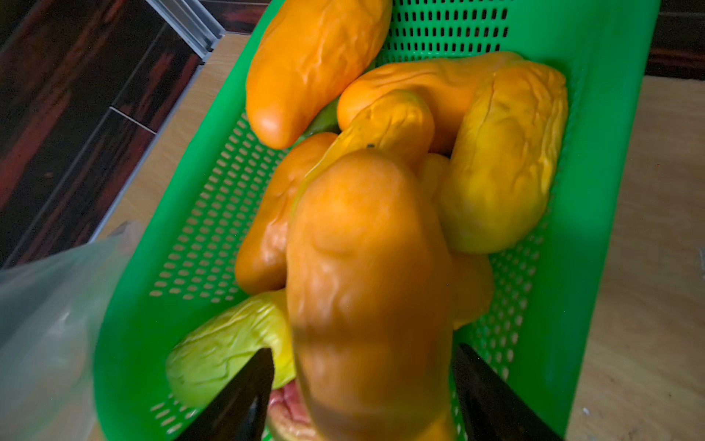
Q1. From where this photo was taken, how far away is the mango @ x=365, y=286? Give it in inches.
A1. 3.3 inches.

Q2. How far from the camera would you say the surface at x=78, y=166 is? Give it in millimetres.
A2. 419 millimetres.

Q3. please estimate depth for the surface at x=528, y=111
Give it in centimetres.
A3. 11.9 centimetres.

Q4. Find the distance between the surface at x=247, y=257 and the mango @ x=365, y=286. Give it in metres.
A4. 0.144 metres.

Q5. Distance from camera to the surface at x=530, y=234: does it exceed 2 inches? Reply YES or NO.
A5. YES.

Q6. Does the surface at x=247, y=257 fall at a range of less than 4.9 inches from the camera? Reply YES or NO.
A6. NO.

